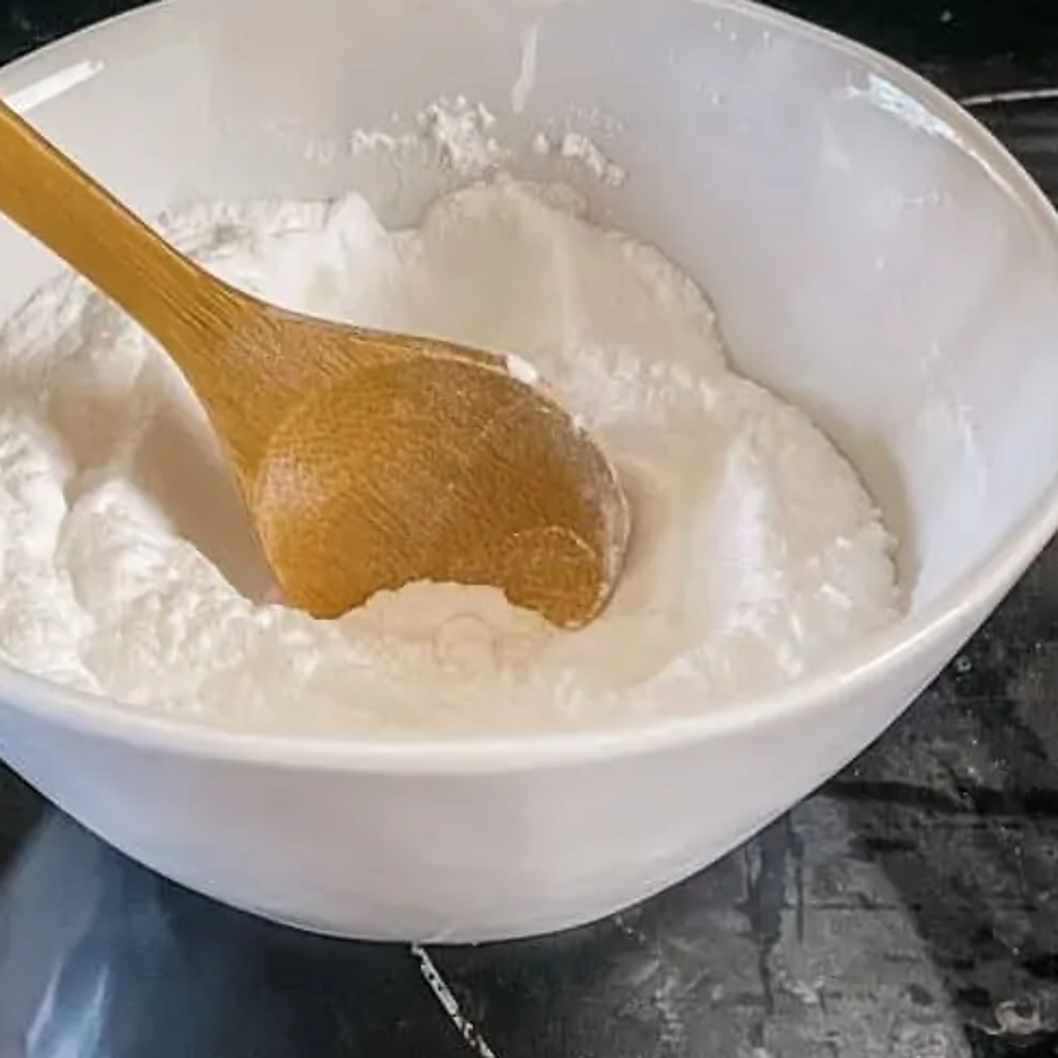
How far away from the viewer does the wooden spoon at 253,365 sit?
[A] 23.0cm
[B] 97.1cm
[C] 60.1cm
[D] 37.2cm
C
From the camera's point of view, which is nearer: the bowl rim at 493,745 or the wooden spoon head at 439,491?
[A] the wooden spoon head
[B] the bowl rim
B
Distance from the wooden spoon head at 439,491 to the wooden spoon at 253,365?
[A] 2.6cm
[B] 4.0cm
B
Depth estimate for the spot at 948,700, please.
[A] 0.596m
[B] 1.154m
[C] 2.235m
A
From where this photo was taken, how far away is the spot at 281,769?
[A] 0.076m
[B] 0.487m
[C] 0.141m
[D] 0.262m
B
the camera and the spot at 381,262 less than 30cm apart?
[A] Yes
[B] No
B
